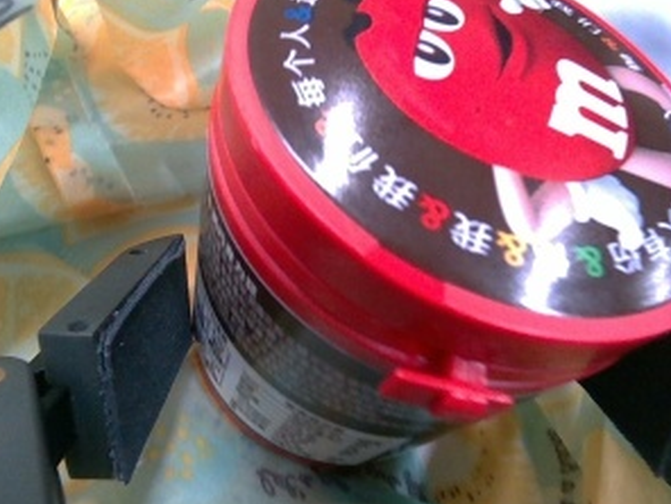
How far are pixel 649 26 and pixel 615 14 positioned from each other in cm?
2.0

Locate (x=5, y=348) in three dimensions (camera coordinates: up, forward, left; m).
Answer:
(-0.017, 0.085, 0.059)

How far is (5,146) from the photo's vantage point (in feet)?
0.277

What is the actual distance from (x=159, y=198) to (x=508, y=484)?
10.2 centimetres

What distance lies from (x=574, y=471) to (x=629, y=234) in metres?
0.080

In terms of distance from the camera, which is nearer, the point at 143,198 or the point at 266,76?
the point at 266,76

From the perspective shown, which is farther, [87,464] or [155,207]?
[155,207]

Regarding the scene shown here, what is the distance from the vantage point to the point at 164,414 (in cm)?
8.7

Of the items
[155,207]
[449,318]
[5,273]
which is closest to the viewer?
[449,318]

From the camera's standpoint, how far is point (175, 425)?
0.088 meters

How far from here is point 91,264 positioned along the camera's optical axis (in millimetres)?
101

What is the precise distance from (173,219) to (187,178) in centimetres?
1.0

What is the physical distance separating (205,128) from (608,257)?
9.6 centimetres

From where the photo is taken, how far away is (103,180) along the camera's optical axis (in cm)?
10.4

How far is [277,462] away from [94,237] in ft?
0.199

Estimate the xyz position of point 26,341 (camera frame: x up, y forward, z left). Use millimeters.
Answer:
(-16, 87, 57)

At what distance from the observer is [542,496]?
0.355 feet

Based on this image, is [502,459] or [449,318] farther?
[502,459]

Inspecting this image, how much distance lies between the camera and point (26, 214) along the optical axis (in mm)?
95

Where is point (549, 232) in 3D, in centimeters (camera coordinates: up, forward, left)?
(0.2, 4.6, -2.0)

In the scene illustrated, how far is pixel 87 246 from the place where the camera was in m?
0.102

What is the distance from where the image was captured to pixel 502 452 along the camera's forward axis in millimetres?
112

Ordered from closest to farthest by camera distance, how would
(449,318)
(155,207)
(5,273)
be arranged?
1. (449,318)
2. (5,273)
3. (155,207)
